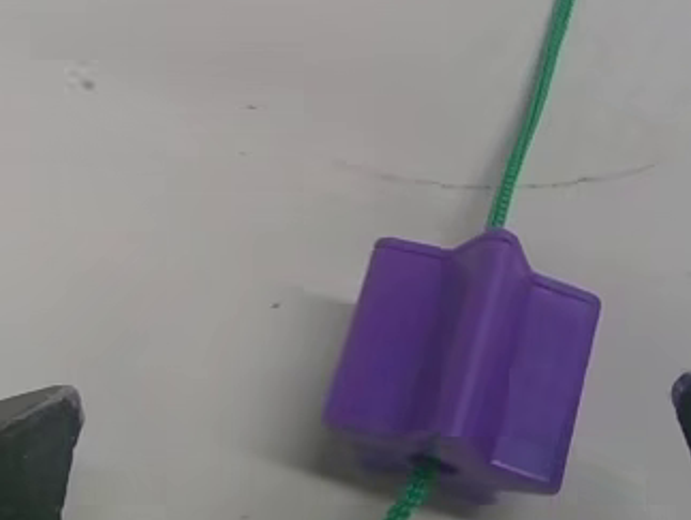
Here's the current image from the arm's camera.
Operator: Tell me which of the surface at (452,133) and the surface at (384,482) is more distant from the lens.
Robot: the surface at (452,133)
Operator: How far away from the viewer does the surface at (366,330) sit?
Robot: 4.1 inches
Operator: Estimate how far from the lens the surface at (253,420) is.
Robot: 4.6 inches
